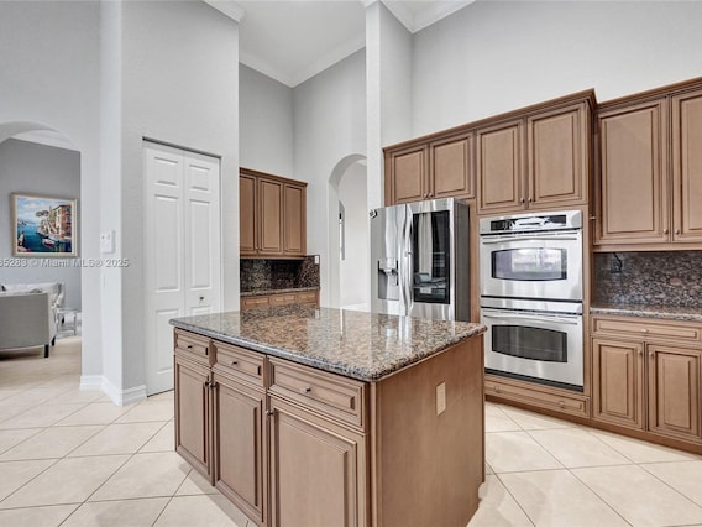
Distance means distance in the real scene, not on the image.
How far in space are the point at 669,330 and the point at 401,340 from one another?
1.94 meters

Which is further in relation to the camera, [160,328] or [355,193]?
[355,193]

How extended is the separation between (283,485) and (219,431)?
538mm

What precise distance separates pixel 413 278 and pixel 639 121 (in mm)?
2025

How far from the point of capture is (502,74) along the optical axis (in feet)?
11.4

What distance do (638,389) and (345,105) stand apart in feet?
14.5

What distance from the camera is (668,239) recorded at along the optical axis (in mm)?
2323

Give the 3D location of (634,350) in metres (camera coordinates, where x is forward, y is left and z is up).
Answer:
(2.25, -1.87, -0.57)

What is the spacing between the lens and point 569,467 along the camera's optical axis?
2.02 meters

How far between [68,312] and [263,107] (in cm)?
482

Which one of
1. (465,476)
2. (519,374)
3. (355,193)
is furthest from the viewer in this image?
(355,193)

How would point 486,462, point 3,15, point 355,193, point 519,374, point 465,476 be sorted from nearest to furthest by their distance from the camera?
point 465,476 < point 486,462 < point 519,374 < point 3,15 < point 355,193

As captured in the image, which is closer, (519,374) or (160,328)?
(519,374)

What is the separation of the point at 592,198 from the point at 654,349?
1.11 meters

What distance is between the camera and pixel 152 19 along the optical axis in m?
3.34

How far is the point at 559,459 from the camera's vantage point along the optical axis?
210 centimetres

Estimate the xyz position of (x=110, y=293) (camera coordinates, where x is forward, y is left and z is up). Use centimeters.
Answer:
(335, 220, -28)

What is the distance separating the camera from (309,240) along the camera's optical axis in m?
5.24

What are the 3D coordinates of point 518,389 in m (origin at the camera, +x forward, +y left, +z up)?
(2.74, -1.33, -0.99)

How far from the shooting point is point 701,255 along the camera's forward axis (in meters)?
2.44

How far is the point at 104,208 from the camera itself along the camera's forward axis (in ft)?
11.4

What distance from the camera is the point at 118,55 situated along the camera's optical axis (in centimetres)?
318

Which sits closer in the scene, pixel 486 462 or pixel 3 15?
pixel 486 462
